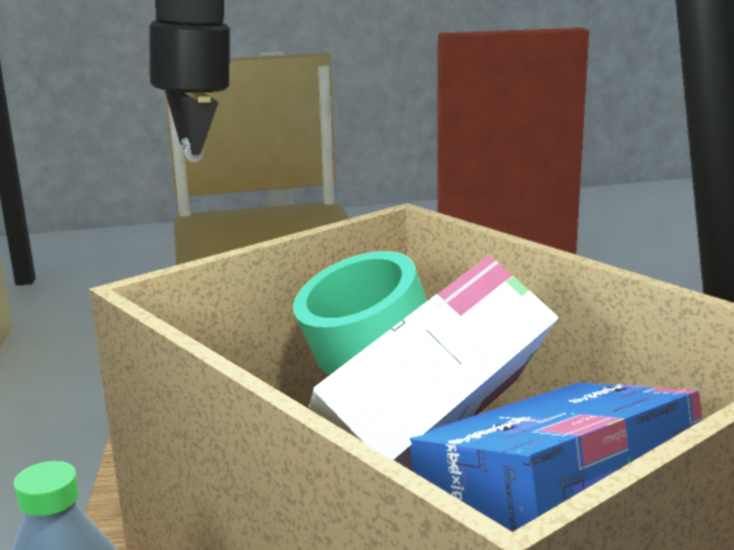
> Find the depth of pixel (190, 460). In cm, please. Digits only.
61.2
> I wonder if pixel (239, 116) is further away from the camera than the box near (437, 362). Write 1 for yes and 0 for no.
1
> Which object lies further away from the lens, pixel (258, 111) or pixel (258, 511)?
pixel (258, 111)
